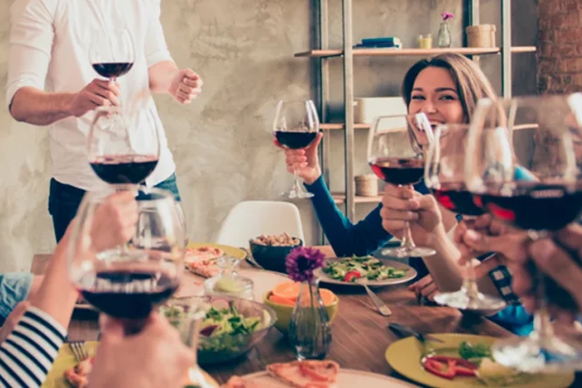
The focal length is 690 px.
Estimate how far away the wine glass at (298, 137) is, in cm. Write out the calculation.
Edges: (296, 98), (296, 199)
Actual span: about 24.4 cm
Span in pixels = 199 - 98 = 101 px
Depth = focal length * actual span / span in pixels = 690 * 24.4 / 101 = 166.7 cm
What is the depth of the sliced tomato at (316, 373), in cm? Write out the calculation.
Edges: (299, 368), (338, 372)
Actual span: about 5.8 cm
Span in pixels = sqrt((338 - 299)^2 + (372 - 368)^2) = 39 px
Depth = focal length * actual span / span in pixels = 690 * 5.8 / 39 = 102.6 cm
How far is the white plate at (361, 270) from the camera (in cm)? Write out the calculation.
Edges: (319, 272), (416, 274)
Actual span: about 23.5 cm
Span in pixels = sqrt((416 - 319)^2 + (274 - 272)^2) = 97 px
Depth = focal length * actual span / span in pixels = 690 * 23.5 / 97 = 167.2 cm
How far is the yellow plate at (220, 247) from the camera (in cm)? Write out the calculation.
Edges: (186, 247), (246, 252)
Actual span: about 17.7 cm
Span in pixels = sqrt((246 - 186)^2 + (252 - 247)^2) = 60 px
Depth = focal length * actual span / span in pixels = 690 * 17.7 / 60 = 203.6 cm
